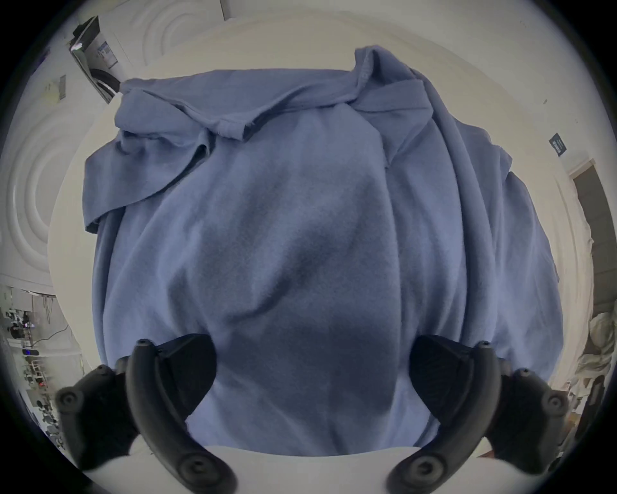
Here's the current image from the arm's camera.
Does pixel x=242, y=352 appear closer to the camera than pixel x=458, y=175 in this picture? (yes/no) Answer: yes
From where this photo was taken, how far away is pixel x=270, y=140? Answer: 106 millimeters
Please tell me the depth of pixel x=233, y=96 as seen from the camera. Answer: 105 millimeters
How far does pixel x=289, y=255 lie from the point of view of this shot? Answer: 89 millimeters
